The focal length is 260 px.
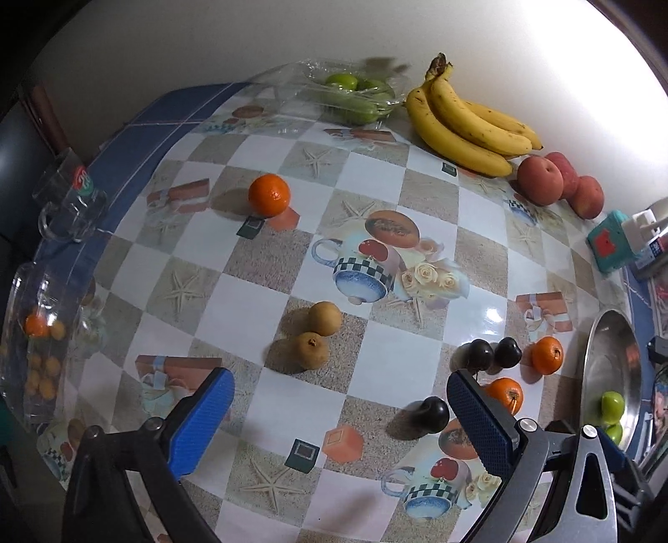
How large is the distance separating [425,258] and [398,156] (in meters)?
0.141

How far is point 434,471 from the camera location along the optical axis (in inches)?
6.31

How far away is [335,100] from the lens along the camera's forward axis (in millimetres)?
262

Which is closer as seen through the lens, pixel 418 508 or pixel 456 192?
pixel 418 508

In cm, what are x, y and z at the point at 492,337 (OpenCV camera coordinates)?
(14.1, 4.0, 20.4)

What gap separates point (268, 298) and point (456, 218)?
20.4cm

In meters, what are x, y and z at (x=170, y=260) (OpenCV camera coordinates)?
(-0.164, -0.033, 0.211)

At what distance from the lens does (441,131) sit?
257mm

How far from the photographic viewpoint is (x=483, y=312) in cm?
21.1

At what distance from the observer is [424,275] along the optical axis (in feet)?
0.719

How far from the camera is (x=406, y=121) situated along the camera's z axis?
1.017 ft

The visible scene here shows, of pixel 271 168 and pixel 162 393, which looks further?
pixel 271 168

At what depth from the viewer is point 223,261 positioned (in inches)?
8.44

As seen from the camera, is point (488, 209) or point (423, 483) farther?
point (488, 209)

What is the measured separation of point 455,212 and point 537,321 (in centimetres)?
14.9

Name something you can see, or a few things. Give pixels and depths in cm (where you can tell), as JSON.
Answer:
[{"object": "glass bowl", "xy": [37, 342]}, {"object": "dark fruit", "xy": [434, 411], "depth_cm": 16.0}, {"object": "glass mug", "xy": [69, 205]}]

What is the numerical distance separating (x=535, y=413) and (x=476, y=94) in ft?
1.453

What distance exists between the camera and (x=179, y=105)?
0.328 m
